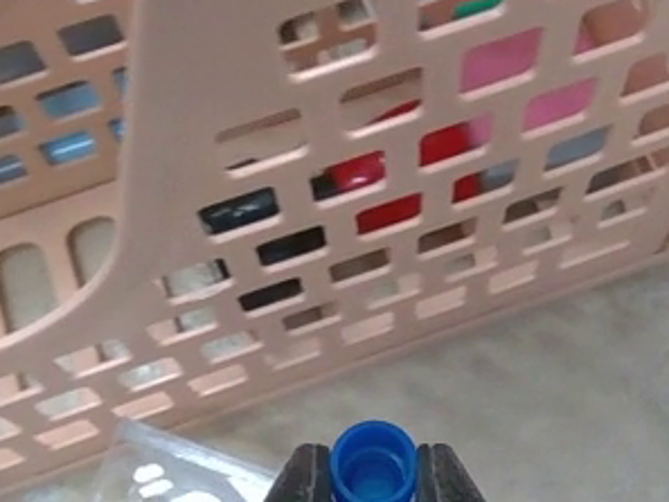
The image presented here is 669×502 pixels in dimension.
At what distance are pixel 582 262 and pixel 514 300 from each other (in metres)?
0.021

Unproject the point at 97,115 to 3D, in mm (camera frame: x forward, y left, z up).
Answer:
(274, 64, 36)

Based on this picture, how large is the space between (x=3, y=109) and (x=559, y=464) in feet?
0.582

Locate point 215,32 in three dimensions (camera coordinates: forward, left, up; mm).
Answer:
(135, 16, 28)

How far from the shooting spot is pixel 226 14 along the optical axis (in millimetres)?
132

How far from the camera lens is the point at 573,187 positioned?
0.717 feet

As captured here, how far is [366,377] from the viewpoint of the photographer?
0.277m

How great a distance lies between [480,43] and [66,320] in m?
0.095

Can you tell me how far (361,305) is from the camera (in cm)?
23.8

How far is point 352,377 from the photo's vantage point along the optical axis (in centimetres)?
27.8

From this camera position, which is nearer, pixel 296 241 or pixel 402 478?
pixel 402 478

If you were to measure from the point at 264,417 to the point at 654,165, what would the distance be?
0.408 feet

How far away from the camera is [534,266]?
26.2 cm

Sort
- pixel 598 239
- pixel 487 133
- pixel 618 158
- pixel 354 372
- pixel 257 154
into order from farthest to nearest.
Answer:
pixel 354 372 > pixel 598 239 > pixel 618 158 > pixel 487 133 > pixel 257 154

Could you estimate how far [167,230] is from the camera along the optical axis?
17.5 centimetres

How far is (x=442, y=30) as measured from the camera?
15.1 cm

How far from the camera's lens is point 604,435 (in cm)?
26.5

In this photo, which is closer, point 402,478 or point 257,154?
point 402,478

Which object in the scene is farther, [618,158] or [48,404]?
[48,404]

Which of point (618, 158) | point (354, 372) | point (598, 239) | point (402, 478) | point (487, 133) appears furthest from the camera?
point (354, 372)

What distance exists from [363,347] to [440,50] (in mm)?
127

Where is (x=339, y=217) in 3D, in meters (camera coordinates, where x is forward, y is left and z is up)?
(0.191, -0.001, 0.006)

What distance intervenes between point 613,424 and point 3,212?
0.618 feet
